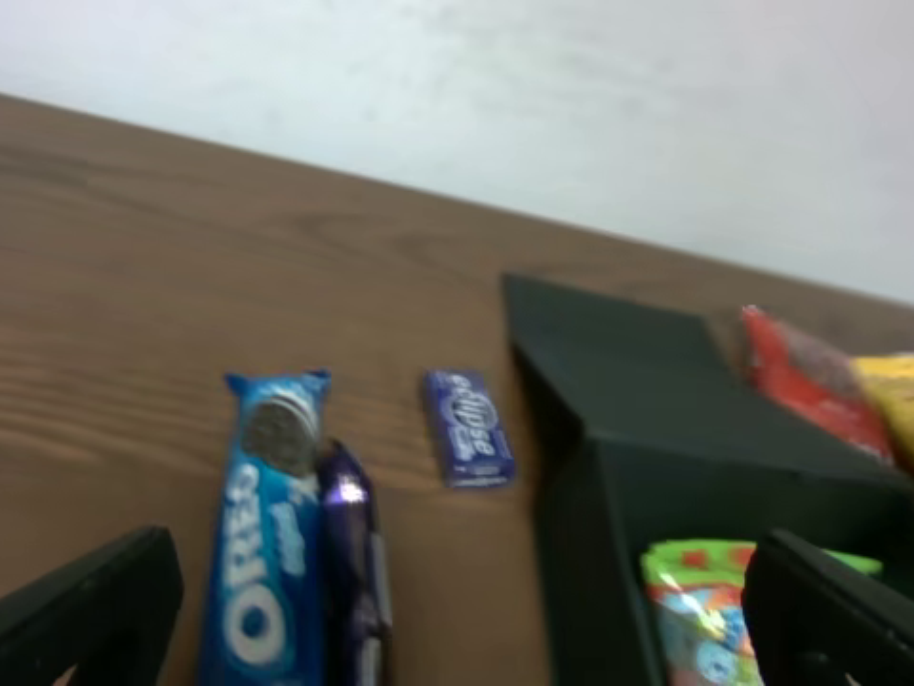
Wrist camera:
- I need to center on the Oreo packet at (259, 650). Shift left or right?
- left
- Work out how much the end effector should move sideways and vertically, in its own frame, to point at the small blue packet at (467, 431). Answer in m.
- 0.005 m to the right; 0.131 m down
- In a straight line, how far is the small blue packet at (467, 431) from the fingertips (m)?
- 0.263 m
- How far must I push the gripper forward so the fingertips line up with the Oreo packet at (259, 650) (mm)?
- 86 mm
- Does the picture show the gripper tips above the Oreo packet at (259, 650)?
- yes
